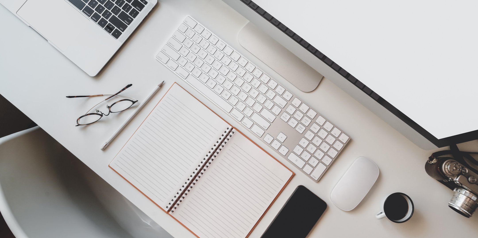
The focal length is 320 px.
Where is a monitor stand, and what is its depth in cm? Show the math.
Pixel: (278, 58)
Edge pixels: (240, 30), (316, 86)
Size in pixels = √((316 − 240)² + (86 − 30)²) = 94 px
Real size ≈ 19.2 cm
Distance = focal length × real size ÷ size in pixels = 320 × 19.2 ÷ 94 = 65.4 cm
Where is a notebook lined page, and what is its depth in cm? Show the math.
Pixel: (168, 146)
Edge pixels: (136, 187), (201, 103)
Size in pixels = √((201 − 136)² + (187 − 103)²) = 106 px
Real size ≈ 21.5 cm
Distance = focal length × real size ÷ size in pixels = 320 × 21.5 ÷ 106 = 64.9 cm
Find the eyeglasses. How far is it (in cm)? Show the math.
Pixel: (111, 108)
Edge pixels: (76, 119), (133, 98)
Size in pixels = √((133 − 76)² + (119 − 98)²) = 61 px
Real size ≈ 12.5 cm
Distance = focal length × real size ÷ size in pixels = 320 × 12.5 ÷ 61 = 65.6 cm
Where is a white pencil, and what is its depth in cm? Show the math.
Pixel: (131, 116)
Edge pixels: (101, 149), (164, 81)
Size in pixels = √((164 − 101)² + (149 − 81)²) = 93 px
Real size ≈ 18.9 cm
Distance = focal length × real size ÷ size in pixels = 320 × 18.9 ÷ 93 = 65.0 cm
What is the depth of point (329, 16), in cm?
46.5
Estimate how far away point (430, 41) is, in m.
0.424
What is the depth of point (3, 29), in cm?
65.1
